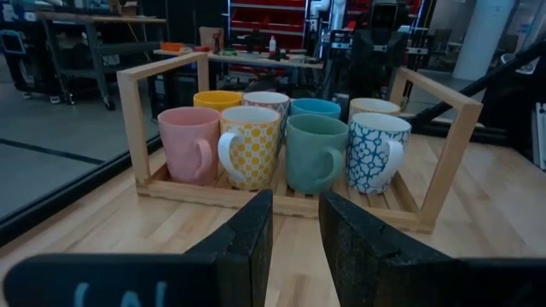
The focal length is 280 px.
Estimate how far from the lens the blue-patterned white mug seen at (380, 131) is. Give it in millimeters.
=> In this image, the depth of the blue-patterned white mug seen at (380, 131) is roughly 363 mm.
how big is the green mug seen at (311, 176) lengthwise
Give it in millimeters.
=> End to end, the green mug seen at (311, 176) spans about 119 mm.
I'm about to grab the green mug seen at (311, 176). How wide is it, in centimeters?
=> In reality, the green mug seen at (311, 176) is 7.7 cm wide.
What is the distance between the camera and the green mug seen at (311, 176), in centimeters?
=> The camera is separated from the green mug seen at (311, 176) by 37.7 cm.
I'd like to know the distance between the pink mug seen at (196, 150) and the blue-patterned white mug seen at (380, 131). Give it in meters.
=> A string stretched from the pink mug seen at (196, 150) to the blue-patterned white mug seen at (380, 131) would measure 0.244 m.
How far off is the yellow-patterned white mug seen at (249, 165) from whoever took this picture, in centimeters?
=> In this image, the depth of the yellow-patterned white mug seen at (249, 165) is roughly 38.1 cm.
